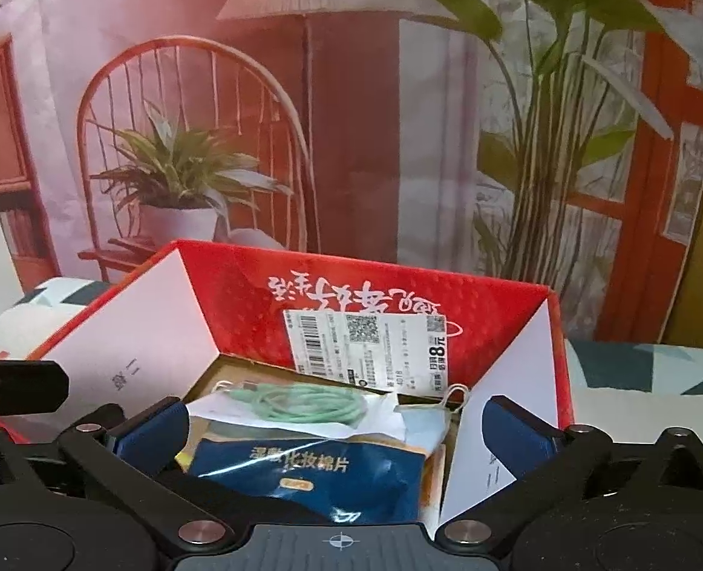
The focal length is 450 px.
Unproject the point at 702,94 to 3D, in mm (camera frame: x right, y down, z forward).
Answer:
(411, -225, 376)

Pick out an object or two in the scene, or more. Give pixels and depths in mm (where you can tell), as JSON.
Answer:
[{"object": "blue cotton-pad pack", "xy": [309, 476], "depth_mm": 247}, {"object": "coiled green cable", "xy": [303, 403]}, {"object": "patterned tablecloth", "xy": [660, 361], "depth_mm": 417}]

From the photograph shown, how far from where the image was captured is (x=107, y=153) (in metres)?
0.64

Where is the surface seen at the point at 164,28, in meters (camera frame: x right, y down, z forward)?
(-0.251, -0.351, 0.507)

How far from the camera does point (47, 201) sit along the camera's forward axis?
71.8cm

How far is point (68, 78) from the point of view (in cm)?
57.9

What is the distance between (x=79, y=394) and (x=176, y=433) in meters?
0.20

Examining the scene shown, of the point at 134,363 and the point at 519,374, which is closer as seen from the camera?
the point at 519,374

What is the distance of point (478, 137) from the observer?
0.50 m

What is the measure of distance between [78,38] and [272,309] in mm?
570

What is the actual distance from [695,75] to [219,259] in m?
0.55

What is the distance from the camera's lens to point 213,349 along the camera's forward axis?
40.8 cm

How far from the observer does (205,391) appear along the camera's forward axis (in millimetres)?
387

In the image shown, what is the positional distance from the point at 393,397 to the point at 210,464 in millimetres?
159

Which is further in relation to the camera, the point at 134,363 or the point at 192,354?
the point at 192,354

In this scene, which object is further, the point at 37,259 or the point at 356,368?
the point at 37,259

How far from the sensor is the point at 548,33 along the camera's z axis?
409 mm

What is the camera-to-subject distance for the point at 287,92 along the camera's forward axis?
0.52 meters
